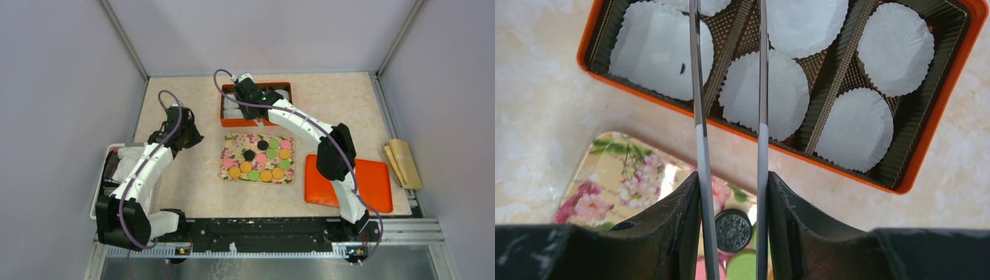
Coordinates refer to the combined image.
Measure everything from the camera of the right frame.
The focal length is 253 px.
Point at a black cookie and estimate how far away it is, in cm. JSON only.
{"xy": [732, 229], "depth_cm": 27.0}
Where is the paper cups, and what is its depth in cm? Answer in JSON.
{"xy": [785, 94], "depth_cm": 26.8}
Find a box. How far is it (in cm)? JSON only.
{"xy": [924, 128], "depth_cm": 25.1}
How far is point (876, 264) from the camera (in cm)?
3.4
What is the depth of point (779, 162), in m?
0.285
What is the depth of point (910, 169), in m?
0.252
